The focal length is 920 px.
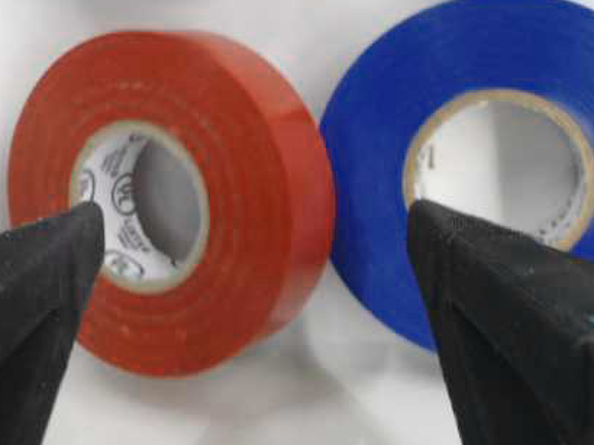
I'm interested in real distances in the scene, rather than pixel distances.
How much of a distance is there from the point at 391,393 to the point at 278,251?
0.054m

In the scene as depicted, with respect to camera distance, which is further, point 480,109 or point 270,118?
point 480,109

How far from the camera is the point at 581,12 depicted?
176 mm

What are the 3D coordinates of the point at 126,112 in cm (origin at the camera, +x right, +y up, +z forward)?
(-3.5, 2.3, 18.7)

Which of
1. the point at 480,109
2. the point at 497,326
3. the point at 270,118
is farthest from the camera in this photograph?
the point at 480,109

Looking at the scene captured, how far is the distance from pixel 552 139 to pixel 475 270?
0.072 meters

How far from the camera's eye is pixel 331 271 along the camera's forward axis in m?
0.212

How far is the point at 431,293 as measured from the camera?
0.507 ft

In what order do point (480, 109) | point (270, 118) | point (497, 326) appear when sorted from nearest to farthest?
point (497, 326) < point (270, 118) < point (480, 109)

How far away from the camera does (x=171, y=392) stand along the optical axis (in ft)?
0.735

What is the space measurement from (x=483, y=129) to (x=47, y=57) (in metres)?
0.104

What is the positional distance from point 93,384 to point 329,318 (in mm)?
62

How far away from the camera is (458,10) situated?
0.591 feet

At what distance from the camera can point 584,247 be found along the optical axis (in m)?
0.184

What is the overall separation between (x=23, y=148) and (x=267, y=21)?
62 millimetres

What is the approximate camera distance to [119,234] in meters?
0.212

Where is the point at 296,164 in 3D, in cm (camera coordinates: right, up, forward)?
(0.0, 1.1, 17.8)

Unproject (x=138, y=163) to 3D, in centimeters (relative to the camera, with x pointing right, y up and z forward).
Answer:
(-3.7, 1.4, 21.6)

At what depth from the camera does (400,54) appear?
18.4cm

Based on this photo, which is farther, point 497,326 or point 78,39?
point 78,39

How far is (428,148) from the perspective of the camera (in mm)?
191

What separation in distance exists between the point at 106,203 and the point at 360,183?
0.059 metres

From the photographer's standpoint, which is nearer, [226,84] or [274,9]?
[226,84]
